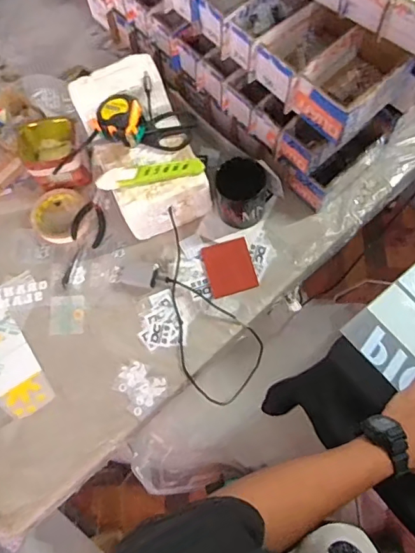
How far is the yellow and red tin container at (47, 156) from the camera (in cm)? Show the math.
Edges: (48, 117), (72, 188)
Physical size ~ 12.9 cm
Apparent size = sqrt((72 - 48)**2 + (188 - 117)**2) = 75 px
Focal length ~ 480 px
Depth = focal length * physical size / apparent size = 480 * 12.9 / 75 = 82.6 cm
